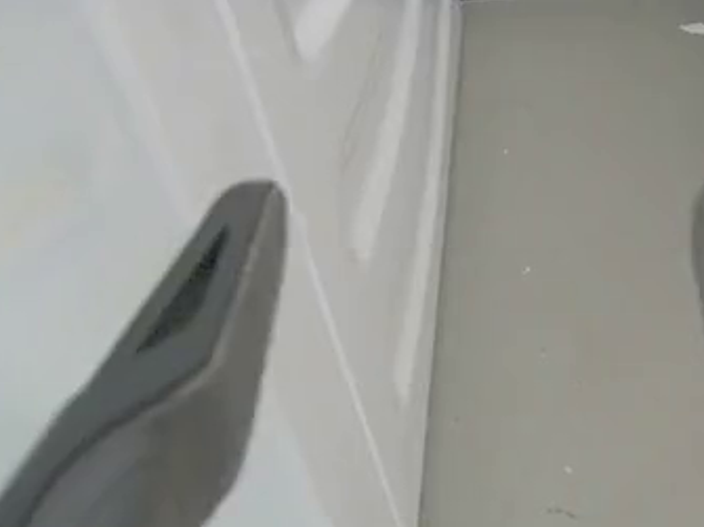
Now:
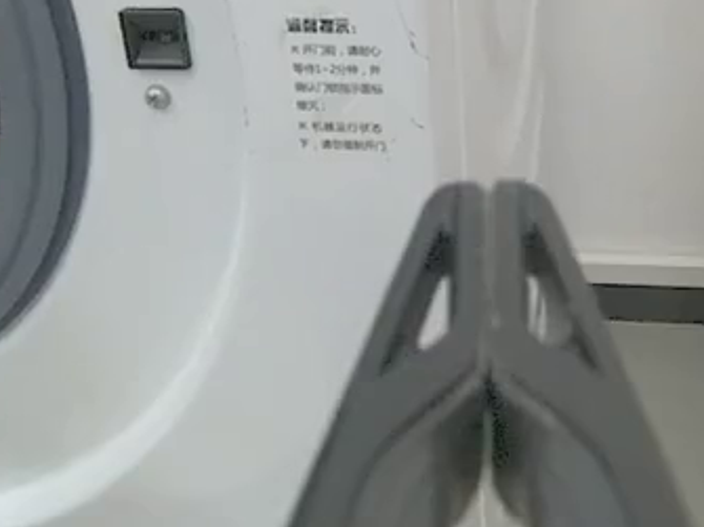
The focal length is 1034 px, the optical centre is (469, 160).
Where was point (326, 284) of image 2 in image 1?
out of view
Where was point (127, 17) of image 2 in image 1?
out of view
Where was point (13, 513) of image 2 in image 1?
out of view
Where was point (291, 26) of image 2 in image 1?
out of view
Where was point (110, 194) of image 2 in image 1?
out of view
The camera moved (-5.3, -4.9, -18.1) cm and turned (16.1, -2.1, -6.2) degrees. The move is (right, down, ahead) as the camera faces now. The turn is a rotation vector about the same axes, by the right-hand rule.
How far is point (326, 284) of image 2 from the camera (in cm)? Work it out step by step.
Same point in image 1: out of view, so can't triangulate
Depth by eye ≈ 36.9 cm
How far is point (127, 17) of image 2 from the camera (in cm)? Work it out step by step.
Same point in image 1: out of view, so can't triangulate
Depth by eye ≈ 35.3 cm
